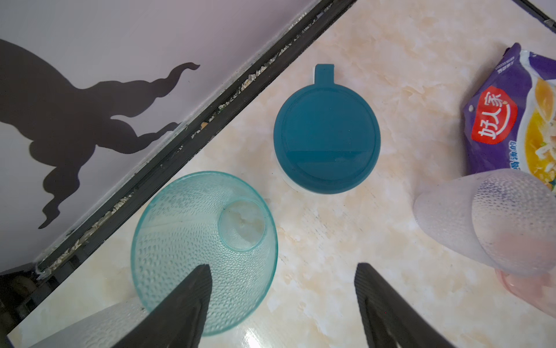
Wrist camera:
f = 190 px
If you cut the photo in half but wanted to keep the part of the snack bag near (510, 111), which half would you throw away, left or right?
left
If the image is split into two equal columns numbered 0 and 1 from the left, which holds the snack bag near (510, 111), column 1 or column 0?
column 1
